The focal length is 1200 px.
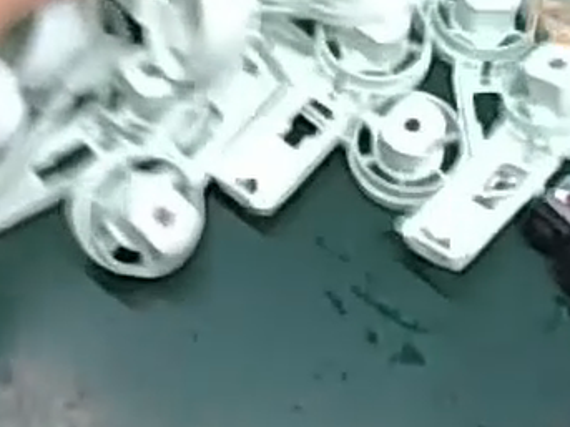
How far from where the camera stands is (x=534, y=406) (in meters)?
0.377

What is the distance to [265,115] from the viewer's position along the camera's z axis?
415 mm

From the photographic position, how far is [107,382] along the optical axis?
381 mm

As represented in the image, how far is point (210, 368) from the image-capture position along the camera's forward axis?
385 millimetres

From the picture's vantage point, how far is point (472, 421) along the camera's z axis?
14.68 inches

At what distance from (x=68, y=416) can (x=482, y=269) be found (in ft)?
0.461

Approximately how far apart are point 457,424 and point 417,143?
0.092 meters

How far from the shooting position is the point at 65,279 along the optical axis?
1.304ft

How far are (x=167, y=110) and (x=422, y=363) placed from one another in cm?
11.7

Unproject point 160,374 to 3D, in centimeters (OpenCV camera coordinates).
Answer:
(-3.9, 5.1, 38.3)

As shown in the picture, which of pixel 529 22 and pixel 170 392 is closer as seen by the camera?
pixel 170 392

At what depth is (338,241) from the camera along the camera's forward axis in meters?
0.404

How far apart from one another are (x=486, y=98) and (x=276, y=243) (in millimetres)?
92

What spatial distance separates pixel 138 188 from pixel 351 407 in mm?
96

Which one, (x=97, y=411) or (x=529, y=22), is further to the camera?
(x=529, y=22)

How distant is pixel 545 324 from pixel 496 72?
9.7 cm

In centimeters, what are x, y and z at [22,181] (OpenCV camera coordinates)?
(-8.8, -1.1, 40.6)

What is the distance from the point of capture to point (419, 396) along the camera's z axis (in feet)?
1.238

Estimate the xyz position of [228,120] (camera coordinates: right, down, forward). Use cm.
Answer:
(-1.9, -3.2, 41.1)

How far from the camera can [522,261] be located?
0.400 metres
